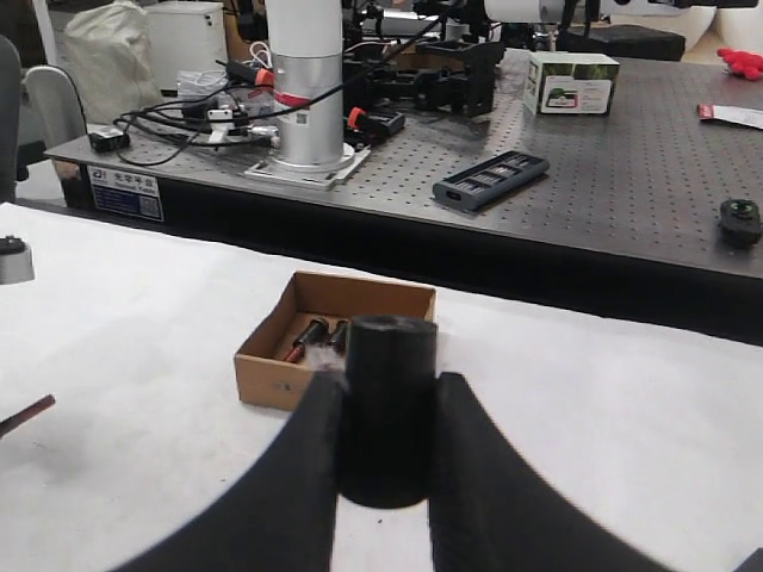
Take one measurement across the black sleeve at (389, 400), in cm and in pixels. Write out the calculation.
Real span ≈ 3.6 cm
Edge pixels: (382, 508), (395, 314)
Span in pixels = √((395 − 382)² + (508 − 314)²) = 194 px
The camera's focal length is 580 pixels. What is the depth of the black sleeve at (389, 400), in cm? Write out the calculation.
Depth = focal length × real span / span in pixels = 580 × 3.6 / 194 = 10.8 cm
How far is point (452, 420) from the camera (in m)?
0.095
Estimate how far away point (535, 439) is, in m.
0.480
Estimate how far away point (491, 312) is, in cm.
63.3
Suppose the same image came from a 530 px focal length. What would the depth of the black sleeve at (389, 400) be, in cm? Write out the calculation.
Depth = focal length × real span / span in pixels = 530 × 3.6 / 194 = 9.8 cm
